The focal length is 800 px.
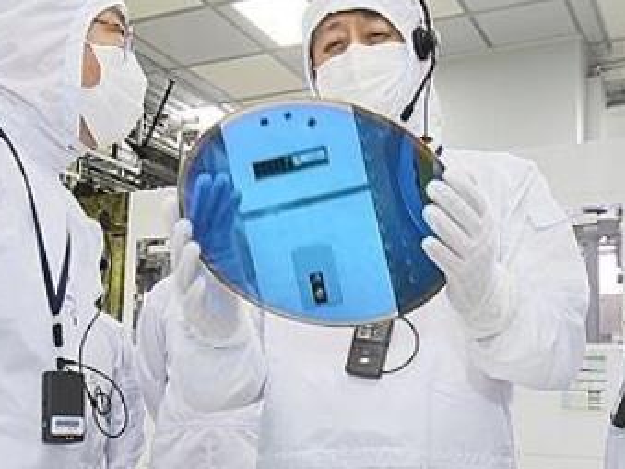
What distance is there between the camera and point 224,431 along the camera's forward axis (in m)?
2.48

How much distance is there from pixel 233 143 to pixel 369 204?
190mm

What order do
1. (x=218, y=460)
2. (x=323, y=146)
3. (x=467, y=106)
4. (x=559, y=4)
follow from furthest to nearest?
(x=467, y=106) → (x=559, y=4) → (x=218, y=460) → (x=323, y=146)

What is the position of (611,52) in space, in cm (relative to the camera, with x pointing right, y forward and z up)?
(187, 492, 114)

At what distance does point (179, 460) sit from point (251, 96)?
3692 mm

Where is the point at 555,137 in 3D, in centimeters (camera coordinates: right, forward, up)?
(150, 487, 60)

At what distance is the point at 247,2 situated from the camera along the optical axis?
446 cm

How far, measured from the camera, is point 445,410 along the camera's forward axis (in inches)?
47.7

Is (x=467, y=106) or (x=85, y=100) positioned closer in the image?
(x=85, y=100)

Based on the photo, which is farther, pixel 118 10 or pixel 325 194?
pixel 118 10

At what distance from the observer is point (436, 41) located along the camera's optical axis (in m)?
1.53

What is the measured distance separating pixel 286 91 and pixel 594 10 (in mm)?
2228

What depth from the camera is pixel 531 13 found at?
4.47 m

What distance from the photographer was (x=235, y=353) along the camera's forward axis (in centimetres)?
126

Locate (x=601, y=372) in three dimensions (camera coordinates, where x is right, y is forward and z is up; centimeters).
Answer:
(120, 328, -57)

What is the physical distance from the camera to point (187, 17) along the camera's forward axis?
4.65 metres

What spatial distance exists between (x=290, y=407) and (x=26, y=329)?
41cm

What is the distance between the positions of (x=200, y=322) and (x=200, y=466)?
1.41 meters

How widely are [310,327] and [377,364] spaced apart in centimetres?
15

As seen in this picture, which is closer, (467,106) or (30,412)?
(30,412)

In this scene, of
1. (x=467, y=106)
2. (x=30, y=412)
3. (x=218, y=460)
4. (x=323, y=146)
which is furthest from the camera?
(x=467, y=106)

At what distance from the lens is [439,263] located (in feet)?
3.50

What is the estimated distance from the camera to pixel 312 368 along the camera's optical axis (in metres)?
1.29
